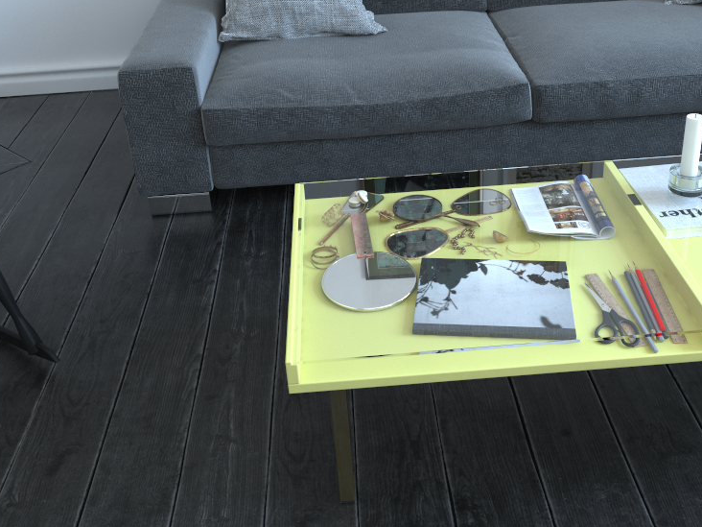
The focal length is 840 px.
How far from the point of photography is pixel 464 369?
54.7 inches

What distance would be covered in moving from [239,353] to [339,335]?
953 cm

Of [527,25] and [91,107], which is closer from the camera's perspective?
[527,25]

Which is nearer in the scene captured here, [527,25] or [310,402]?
[310,402]

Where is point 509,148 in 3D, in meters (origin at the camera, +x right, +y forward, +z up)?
(0.47, 2.49, 0.34)

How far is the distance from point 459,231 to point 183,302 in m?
10.1

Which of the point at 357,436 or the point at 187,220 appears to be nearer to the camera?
the point at 357,436

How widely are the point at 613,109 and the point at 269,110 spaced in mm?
994

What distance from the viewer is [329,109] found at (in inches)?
93.8

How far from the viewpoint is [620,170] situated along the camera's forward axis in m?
11.9

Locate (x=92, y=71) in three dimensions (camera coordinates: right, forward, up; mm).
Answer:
(-1086, 3496, 802)

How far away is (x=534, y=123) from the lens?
246 centimetres

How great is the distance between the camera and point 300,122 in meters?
2.39

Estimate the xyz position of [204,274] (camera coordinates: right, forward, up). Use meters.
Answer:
(-0.39, 2.31, -0.03)

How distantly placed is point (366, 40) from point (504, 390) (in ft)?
4.39

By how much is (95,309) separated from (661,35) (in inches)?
72.5

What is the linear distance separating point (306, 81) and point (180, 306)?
2.47ft

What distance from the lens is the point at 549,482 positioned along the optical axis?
1.65 metres

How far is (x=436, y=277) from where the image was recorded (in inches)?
465

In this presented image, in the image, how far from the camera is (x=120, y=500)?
169cm

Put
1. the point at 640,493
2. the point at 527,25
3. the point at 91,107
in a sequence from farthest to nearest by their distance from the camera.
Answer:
the point at 91,107 > the point at 527,25 > the point at 640,493

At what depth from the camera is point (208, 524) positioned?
1626 mm

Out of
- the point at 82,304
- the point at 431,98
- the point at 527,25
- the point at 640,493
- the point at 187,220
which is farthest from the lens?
the point at 527,25
